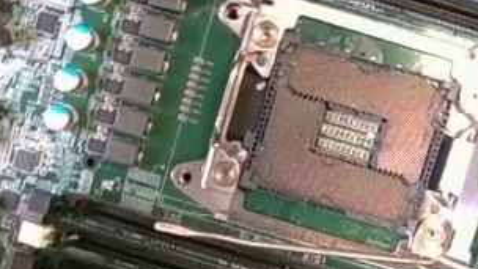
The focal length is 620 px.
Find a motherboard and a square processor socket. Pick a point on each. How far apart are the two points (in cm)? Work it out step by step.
Motherboard: at (422, 164), depth ≈ 20.2 cm
Square processor socket: at (349, 134), depth ≈ 20.4 cm
Offset in the image plane ≈ 2.5 cm
Depth offset = 20.4 − 20.2 = 0.2 cm
Straight-line distance = √(offset in the image plane² + depth offset²) = √(2.5² + 0.2²) = 2.5 cm
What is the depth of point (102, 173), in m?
0.208
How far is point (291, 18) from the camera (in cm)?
20.1
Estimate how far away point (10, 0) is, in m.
0.206
